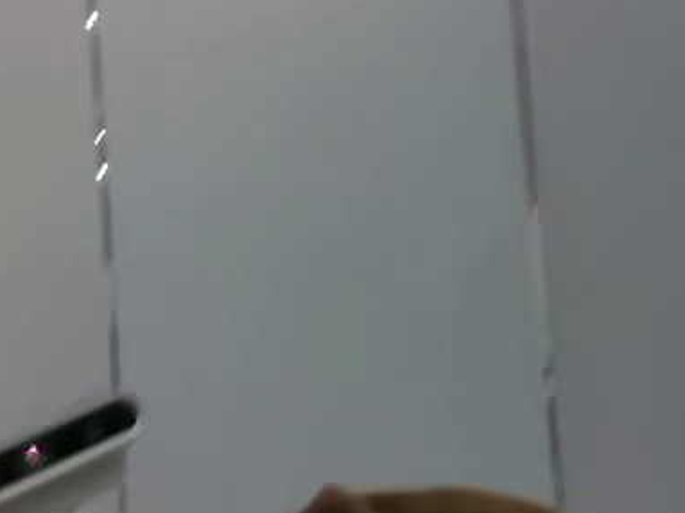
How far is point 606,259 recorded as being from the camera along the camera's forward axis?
3.074 feet

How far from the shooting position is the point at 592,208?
954mm

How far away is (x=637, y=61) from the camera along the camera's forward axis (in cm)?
89.7

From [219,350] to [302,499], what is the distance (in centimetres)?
15.0

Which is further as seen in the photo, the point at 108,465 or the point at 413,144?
the point at 413,144

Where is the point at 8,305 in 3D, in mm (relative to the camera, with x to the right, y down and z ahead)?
(-272, 41, 908)

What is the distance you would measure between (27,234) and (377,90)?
1.111 ft

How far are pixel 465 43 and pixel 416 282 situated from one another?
0.788ft

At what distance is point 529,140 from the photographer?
3.453 ft

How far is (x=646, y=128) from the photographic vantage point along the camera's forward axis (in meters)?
0.886

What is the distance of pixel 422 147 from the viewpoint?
1026 millimetres

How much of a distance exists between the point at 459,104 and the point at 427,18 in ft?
0.289

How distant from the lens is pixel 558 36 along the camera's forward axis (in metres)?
1.003

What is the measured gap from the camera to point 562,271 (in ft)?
3.289

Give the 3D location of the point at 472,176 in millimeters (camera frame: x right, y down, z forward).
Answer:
(124, -77, 1036)

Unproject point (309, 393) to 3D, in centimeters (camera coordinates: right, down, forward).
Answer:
(-3.0, 12.2, 96.6)

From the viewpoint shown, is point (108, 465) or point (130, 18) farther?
point (130, 18)

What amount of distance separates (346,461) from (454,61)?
1.293 feet

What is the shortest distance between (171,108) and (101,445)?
532mm

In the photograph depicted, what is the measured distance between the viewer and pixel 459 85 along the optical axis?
104.6 cm
